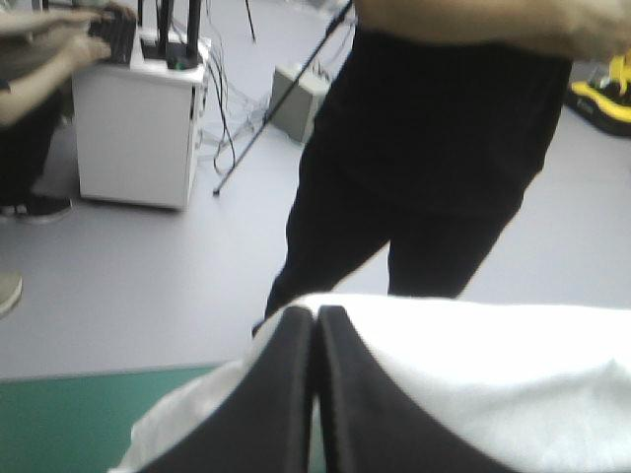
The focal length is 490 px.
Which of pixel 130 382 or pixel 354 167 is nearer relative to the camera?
pixel 130 382

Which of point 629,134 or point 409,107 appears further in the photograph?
point 629,134

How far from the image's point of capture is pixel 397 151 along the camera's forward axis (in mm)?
740

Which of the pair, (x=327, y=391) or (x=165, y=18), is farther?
(x=165, y=18)

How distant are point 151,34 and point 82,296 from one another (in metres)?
0.956

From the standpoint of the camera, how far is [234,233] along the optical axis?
6.174 ft

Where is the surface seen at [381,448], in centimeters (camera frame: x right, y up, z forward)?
(0.9, -3.0, 6.3)

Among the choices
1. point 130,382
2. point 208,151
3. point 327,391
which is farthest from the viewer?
point 208,151

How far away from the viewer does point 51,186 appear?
1881 millimetres

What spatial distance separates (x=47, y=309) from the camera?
1.438 meters

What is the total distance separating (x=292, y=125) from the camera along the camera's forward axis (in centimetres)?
252.2

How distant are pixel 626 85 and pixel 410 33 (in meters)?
3.765

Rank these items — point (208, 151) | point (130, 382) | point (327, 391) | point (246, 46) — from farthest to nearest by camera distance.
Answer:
point (246, 46) → point (208, 151) → point (130, 382) → point (327, 391)

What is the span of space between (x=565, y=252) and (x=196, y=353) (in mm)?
1657

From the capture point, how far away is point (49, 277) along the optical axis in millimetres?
1535

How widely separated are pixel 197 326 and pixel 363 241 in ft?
2.592

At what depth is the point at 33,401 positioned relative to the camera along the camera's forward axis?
45.6 cm

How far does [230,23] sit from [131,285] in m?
2.718

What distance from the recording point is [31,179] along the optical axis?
5.692 feet

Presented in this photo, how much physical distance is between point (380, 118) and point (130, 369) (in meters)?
1.023

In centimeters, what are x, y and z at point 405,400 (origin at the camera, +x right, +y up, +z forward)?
(1.5, -2.9, 7.7)

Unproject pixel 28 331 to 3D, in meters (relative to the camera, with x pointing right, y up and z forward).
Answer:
(-0.786, -0.331, 1.366)

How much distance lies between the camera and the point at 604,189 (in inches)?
109.14
